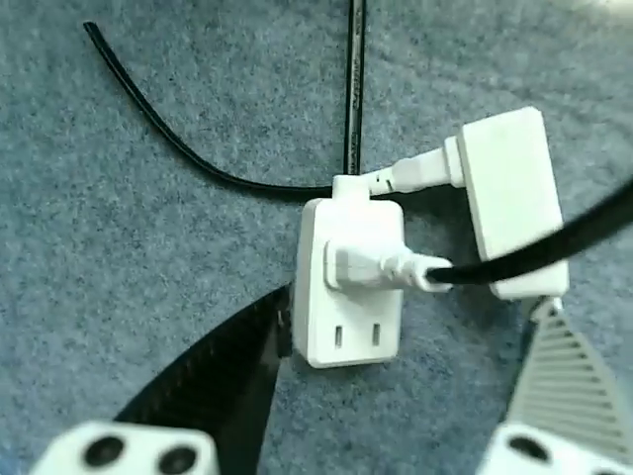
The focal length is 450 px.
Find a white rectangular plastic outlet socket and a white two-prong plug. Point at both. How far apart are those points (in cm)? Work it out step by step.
White rectangular plastic outlet socket: at (348, 329), depth ≈ 12.9 cm
White two-prong plug: at (357, 264), depth ≈ 11.7 cm
Difference in the image plane ≈ 1.9 cm
Depth difference = 12.9 − 11.7 = 1.2 cm
Distance = √(difference in the image plane² + depth difference²) = √(1.9² + 1.2²) = 2.2 cm
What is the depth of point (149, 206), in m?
0.167
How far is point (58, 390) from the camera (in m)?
0.189
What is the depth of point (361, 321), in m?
0.130
